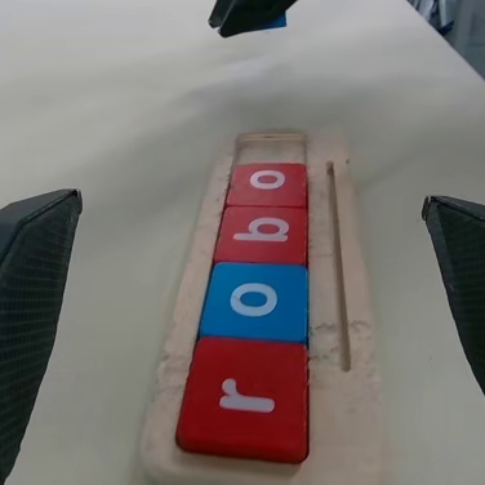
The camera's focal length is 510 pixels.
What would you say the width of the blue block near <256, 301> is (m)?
Roughly 0.029 meters.
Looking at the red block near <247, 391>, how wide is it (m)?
Roughly 0.030 meters.
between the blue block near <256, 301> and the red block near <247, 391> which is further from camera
The blue block.
